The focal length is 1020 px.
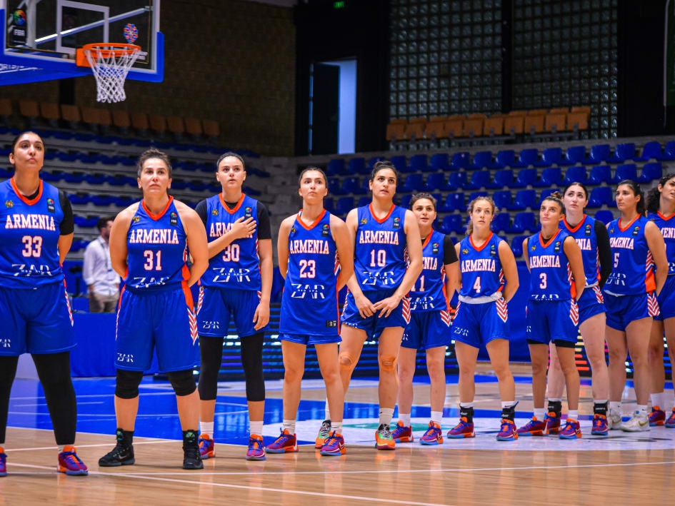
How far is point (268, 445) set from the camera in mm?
7604

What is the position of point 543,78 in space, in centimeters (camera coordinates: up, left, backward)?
(392, -461, -2288)

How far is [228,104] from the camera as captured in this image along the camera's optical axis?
26130mm

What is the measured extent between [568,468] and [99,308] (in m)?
9.59

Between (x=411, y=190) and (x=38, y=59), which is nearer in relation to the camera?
(x=38, y=59)

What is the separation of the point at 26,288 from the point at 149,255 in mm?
757

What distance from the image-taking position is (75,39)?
43.5 feet

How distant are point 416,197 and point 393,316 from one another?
146 cm

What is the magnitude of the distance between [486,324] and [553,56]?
15594mm

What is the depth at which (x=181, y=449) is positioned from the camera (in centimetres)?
744

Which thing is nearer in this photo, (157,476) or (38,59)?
(157,476)

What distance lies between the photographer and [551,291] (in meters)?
8.52

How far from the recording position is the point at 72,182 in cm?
2181

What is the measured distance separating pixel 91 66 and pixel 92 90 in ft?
37.2

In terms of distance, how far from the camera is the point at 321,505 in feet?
16.5

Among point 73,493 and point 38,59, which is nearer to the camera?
point 73,493

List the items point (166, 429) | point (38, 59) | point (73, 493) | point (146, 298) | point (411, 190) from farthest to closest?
point (411, 190) → point (38, 59) → point (166, 429) → point (146, 298) → point (73, 493)

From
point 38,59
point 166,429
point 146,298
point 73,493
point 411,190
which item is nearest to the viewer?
point 73,493

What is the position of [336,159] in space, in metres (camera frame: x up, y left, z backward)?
(2.22, 0.02, -24.16)

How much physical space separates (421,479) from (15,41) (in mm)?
8991

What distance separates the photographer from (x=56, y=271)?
6122mm

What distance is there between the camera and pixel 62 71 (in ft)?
43.0

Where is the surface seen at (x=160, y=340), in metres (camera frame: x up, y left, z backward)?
(-0.54, 1.10, -6.31)
